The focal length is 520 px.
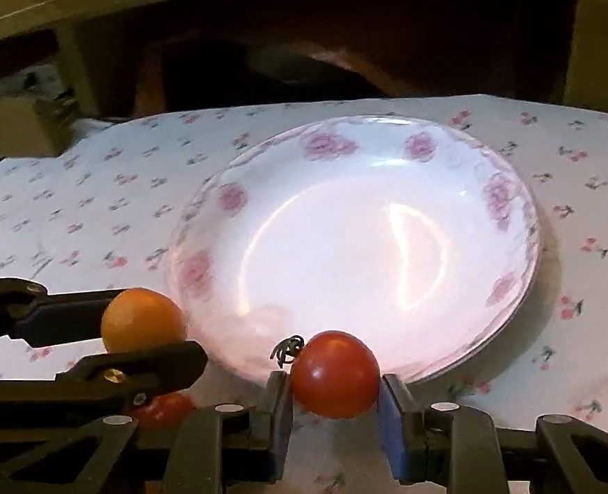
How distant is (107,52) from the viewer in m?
0.431

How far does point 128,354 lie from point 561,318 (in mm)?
193

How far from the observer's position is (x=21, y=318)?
15.8cm

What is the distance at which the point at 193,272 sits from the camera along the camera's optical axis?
0.259 m

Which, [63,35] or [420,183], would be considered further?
[63,35]

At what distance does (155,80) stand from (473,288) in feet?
1.161

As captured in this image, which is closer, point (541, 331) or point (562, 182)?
point (541, 331)

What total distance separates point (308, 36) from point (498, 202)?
9.21 inches

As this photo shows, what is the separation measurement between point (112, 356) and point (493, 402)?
0.155 meters

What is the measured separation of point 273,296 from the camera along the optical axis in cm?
26.2

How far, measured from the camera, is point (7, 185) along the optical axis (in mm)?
409

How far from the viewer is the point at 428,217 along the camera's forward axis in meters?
0.276

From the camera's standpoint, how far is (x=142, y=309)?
0.179 meters

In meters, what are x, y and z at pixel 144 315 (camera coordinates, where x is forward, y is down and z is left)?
(0.178, 0.024, 0.058)

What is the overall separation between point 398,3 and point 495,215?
0.260 meters

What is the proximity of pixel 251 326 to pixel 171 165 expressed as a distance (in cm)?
17.6

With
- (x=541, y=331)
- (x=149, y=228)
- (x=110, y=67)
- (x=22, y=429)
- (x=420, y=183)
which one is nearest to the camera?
(x=22, y=429)

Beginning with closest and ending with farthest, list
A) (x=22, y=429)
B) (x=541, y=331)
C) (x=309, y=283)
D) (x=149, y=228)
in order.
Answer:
(x=22, y=429) < (x=541, y=331) < (x=309, y=283) < (x=149, y=228)

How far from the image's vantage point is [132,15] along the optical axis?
1.441ft

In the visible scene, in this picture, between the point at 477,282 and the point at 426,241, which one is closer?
the point at 477,282

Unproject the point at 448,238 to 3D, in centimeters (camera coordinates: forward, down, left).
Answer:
(26.3, -0.5, -7.5)

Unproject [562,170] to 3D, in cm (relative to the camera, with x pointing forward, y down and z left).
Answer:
(29.2, -4.9, -16.1)

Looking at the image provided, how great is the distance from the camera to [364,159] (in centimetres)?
31.0
